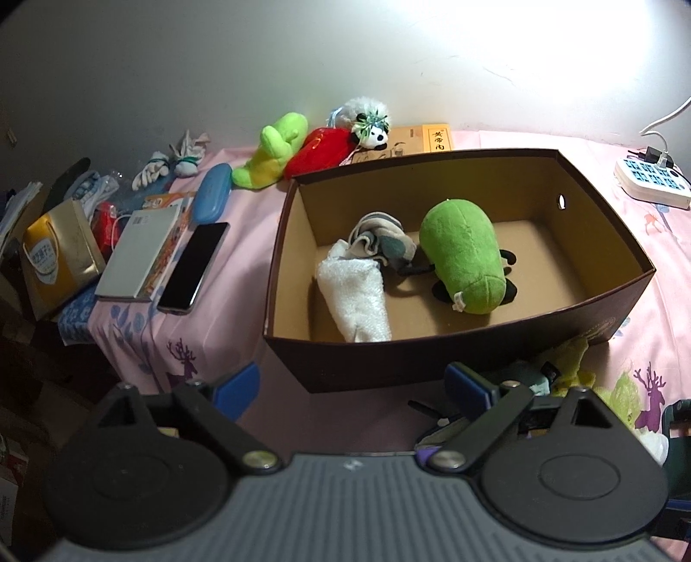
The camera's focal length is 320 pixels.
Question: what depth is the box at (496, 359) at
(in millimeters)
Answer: 235 mm

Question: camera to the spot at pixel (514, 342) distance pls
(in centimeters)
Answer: 21.1 cm

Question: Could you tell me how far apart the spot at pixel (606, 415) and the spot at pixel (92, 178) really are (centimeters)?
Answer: 96.3 cm

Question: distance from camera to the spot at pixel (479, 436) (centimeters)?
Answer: 6.8 cm

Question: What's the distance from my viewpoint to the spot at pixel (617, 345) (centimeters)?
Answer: 25.7 cm

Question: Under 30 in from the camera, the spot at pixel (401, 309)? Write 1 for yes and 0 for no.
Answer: 1

